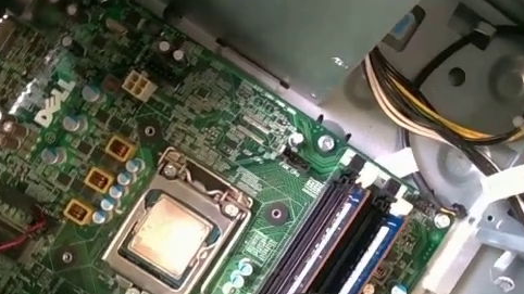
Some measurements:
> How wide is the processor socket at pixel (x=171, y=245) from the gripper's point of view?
Best guess: 1.9 in.
